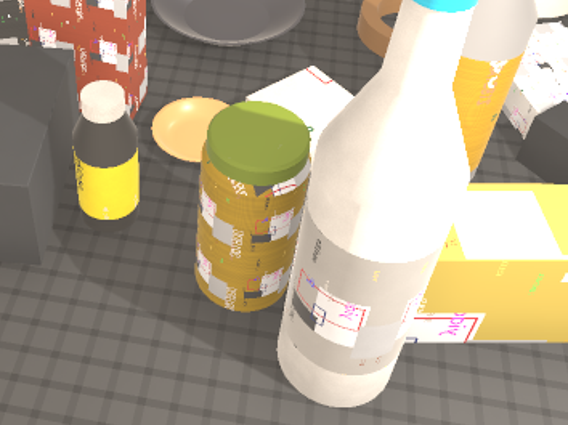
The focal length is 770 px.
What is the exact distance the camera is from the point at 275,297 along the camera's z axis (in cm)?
54.4

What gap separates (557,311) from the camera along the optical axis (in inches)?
21.08

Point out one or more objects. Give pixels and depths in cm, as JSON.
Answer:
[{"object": "bottle", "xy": [106, 159], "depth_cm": 51.9}]

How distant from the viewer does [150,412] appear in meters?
0.490

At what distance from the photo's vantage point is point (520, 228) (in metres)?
0.505

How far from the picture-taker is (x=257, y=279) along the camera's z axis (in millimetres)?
515

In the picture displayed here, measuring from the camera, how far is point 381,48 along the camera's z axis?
0.757 metres
